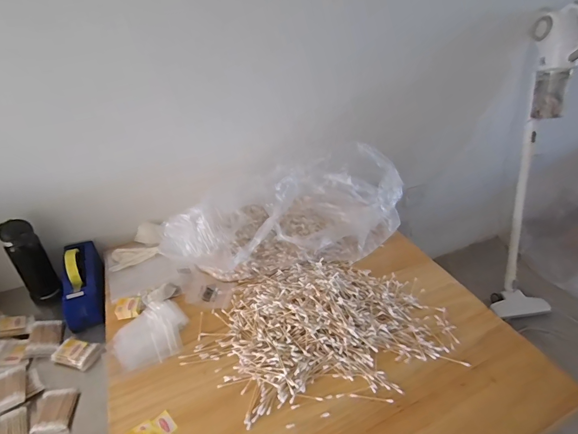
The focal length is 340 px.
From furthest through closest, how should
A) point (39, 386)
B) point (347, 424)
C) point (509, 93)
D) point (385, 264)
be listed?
point (509, 93)
point (385, 264)
point (39, 386)
point (347, 424)

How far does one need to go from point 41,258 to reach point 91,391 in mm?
327

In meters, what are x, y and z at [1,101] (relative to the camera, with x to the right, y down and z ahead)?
(-0.637, -0.256, 0.758)

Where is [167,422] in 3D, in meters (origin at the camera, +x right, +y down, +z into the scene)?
(-0.199, 0.337, 0.559)

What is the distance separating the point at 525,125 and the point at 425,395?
3.198 ft

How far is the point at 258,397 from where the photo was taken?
23.16 inches

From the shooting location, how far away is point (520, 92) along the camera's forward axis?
3.596 feet

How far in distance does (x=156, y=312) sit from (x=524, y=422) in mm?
700

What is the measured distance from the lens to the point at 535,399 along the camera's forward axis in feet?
1.937

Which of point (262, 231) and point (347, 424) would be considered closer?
point (347, 424)

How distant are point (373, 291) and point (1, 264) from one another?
893 millimetres

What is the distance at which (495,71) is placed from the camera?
1089mm

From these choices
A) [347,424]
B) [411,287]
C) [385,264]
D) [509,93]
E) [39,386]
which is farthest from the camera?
[509,93]

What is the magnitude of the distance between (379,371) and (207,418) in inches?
12.25

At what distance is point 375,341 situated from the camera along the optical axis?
2.198 ft

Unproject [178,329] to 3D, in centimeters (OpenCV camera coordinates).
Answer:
(-22.8, 23.1, 70.3)

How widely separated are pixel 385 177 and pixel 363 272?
0.234m

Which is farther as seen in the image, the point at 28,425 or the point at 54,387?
the point at 54,387

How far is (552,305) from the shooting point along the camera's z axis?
133.6 cm

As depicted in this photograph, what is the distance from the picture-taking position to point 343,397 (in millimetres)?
594

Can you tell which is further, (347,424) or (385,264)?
(385,264)

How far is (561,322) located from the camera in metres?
1.287

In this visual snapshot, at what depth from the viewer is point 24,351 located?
27.59 inches
